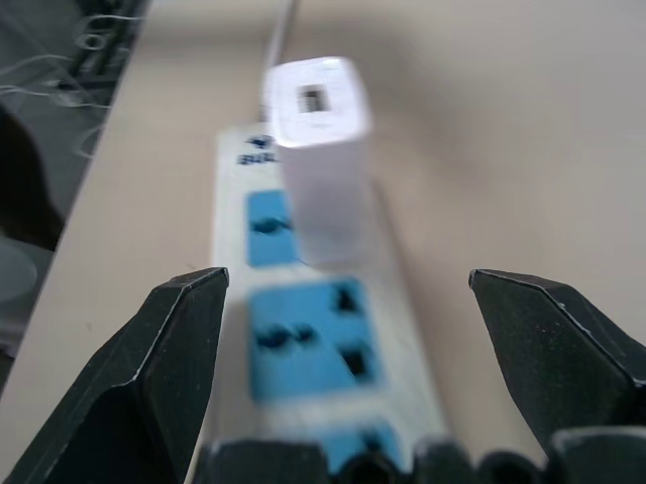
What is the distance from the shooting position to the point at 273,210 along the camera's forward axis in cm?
13.5

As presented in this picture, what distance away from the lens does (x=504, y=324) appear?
8.8 centimetres

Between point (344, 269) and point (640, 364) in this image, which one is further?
point (344, 269)

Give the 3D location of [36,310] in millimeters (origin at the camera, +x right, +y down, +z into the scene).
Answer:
(-102, 25, 142)

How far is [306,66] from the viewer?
0.115 m

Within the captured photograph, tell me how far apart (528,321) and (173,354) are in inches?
2.66

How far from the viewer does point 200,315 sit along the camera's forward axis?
81mm

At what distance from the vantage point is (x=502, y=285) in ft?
0.295

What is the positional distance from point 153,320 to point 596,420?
0.245 ft

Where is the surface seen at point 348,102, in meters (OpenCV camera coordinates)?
(0.008, -0.036, 0.104)

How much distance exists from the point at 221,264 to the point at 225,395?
1.67 inches

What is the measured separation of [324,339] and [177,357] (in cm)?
5.0

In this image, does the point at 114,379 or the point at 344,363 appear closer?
the point at 114,379

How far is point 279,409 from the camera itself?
0.099 meters

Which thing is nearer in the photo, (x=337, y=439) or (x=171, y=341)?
(x=171, y=341)

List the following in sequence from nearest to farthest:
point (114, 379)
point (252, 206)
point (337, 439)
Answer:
1. point (114, 379)
2. point (337, 439)
3. point (252, 206)

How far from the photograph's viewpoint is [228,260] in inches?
5.05

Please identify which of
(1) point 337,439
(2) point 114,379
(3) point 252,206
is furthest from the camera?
(3) point 252,206

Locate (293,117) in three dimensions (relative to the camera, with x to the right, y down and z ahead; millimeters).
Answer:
(-6, -32, 102)

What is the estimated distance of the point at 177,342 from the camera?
6.9 centimetres

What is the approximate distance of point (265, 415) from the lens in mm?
98

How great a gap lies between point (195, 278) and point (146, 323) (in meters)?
0.018

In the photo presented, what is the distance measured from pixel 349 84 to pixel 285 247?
0.053 meters
